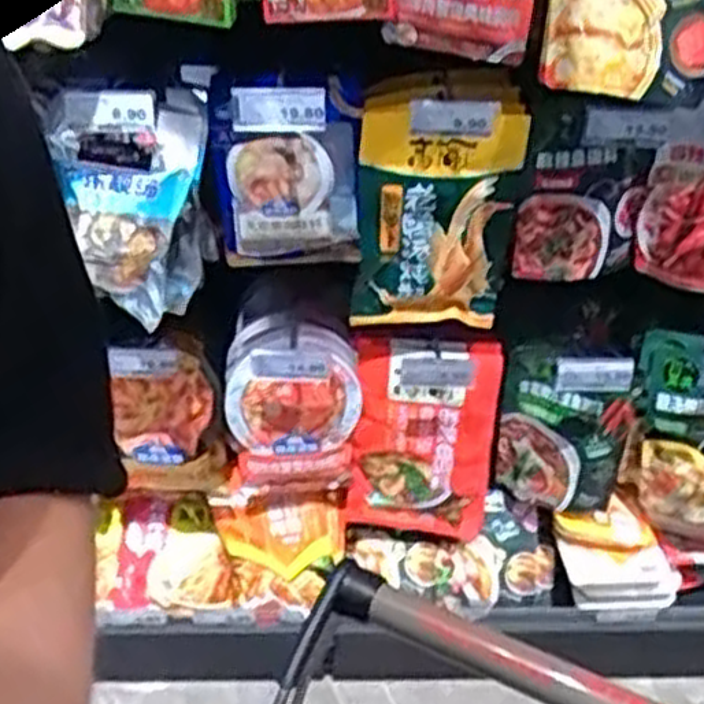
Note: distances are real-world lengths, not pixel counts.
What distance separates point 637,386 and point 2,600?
1140 mm

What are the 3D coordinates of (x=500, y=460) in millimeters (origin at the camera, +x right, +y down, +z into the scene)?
(215, 157, 1446)

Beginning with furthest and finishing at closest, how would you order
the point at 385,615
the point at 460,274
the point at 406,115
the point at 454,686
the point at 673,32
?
1. the point at 454,686
2. the point at 460,274
3. the point at 406,115
4. the point at 673,32
5. the point at 385,615

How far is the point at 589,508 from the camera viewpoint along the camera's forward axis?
143.5 centimetres

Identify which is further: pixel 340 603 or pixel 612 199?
pixel 612 199

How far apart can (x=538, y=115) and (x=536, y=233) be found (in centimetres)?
15.6

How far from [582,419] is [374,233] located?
393mm

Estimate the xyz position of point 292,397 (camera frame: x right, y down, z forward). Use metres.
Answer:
(-0.079, 0.060, 1.329)

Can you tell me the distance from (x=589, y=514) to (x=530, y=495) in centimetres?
8.7

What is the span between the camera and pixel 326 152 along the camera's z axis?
45.88 inches

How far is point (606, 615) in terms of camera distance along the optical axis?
1.479m

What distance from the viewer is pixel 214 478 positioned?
139.7 cm

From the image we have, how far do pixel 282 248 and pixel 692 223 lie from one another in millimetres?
514

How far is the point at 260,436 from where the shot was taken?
1350 mm

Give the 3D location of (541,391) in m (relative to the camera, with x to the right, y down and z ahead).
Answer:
(0.259, 0.053, 1.357)

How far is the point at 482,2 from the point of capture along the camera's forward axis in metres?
1.029

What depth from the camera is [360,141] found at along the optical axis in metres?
1.131

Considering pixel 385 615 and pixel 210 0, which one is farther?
pixel 210 0

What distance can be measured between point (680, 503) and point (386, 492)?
42.0cm

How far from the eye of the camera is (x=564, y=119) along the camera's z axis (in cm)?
114.9

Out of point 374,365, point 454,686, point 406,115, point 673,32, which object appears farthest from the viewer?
point 454,686

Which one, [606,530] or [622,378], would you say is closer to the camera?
[622,378]

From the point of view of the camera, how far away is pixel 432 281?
1211mm
